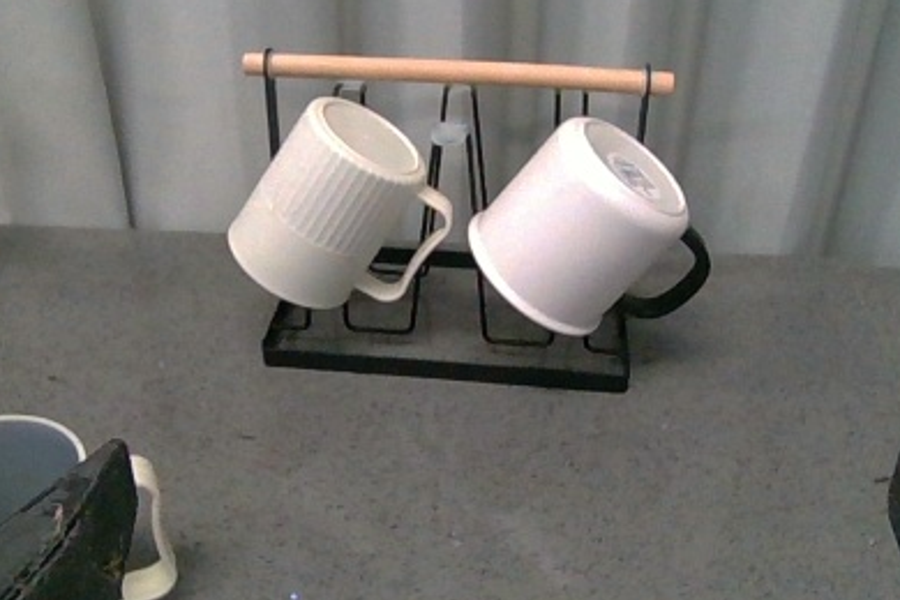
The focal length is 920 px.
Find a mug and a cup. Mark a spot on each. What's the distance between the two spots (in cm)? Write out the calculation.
Mug: at (594, 211), depth ≈ 46.4 cm
Cup: at (342, 178), depth ≈ 48.3 cm
Difference across the image ≈ 12.9 cm
Depth difference = 48.3 - 46.4 = 1.9 cm
Straight-line distance = sqrt(difference across the image^2 + depth difference^2) = sqrt(12.9^2 + 1.9^2) = 13.0 cm
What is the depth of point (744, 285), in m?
0.660
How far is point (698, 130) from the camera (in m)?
0.692
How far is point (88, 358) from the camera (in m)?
0.580
